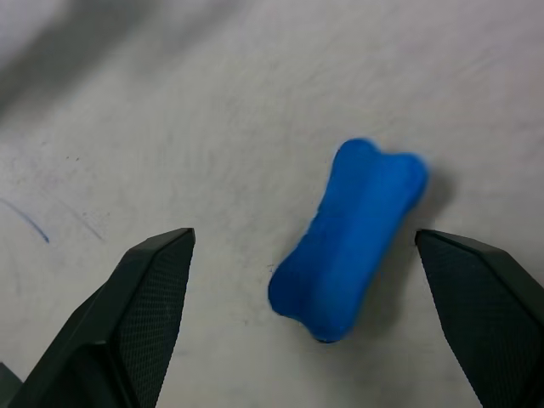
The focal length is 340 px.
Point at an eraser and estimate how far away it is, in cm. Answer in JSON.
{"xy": [348, 240], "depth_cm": 11.3}
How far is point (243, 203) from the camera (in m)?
0.154
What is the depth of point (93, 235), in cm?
17.9
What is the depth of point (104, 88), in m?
0.201
